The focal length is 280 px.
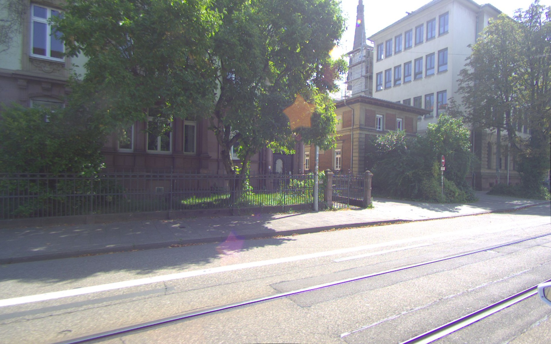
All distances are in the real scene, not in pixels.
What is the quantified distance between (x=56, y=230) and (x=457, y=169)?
21159 millimetres

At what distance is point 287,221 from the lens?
9250 millimetres

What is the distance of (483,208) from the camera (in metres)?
14.6

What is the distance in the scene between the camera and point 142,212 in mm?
8688

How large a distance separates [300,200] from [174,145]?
6237 millimetres

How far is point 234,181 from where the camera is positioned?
12.4 meters

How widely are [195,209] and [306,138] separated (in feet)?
14.2

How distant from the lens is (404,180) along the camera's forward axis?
18929mm

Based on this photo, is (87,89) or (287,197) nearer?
(87,89)

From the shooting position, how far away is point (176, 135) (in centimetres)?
1300

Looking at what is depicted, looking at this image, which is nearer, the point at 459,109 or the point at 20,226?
the point at 20,226

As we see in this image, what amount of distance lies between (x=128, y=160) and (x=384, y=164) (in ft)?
53.7

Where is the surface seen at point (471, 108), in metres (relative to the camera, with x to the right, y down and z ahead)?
(17.74, -5.75, 25.82)

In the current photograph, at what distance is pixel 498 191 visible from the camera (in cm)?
2516

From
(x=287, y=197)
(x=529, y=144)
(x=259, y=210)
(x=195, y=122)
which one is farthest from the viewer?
(x=529, y=144)

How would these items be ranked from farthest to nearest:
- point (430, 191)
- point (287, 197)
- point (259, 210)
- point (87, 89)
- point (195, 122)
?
point (430, 191), point (195, 122), point (287, 197), point (259, 210), point (87, 89)

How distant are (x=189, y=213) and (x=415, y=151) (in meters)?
16.1

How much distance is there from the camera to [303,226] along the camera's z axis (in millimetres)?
8690

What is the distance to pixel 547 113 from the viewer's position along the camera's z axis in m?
21.8

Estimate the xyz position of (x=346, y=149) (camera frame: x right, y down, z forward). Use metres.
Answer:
(5.73, -1.97, 23.62)

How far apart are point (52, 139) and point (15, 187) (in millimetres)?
1465

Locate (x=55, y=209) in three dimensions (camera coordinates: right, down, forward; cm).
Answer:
(-623, 96, 793)
